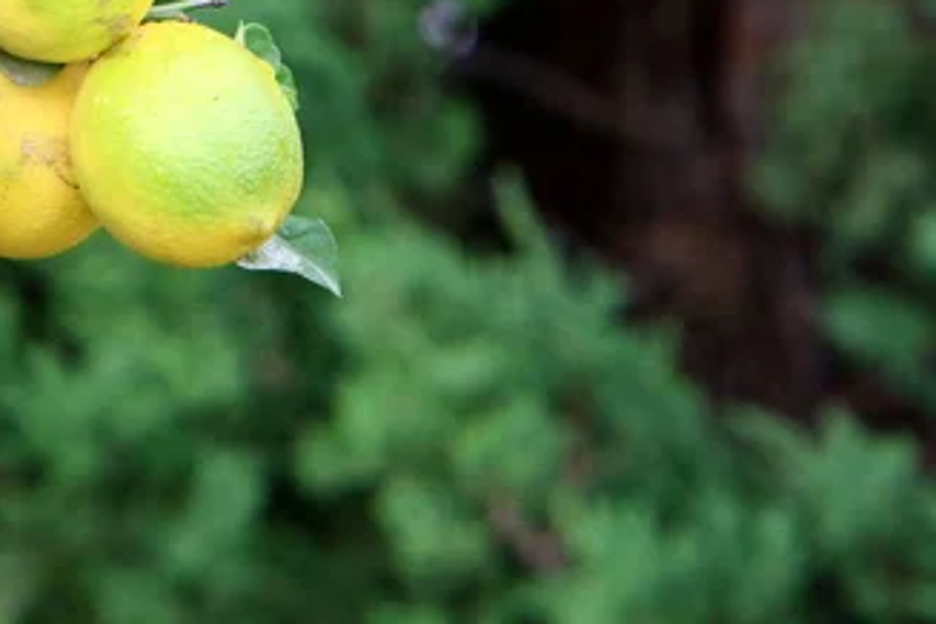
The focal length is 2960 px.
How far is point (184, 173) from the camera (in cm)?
81.8
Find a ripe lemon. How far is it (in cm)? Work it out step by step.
Pixel: (187, 147)
Endpoints: (127, 38), (244, 253)
Span in pixels = sqrt((244 - 127)**2 + (253 - 38)**2) = 245 px
Physical span ~ 6.8 cm
Depth = focal length * physical span / span in pixels = 2960 * 6.8 / 245 = 82.2 cm
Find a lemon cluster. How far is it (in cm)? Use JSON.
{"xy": [115, 81], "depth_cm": 82.4}
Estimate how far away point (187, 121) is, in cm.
81.7
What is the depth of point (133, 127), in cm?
81.5
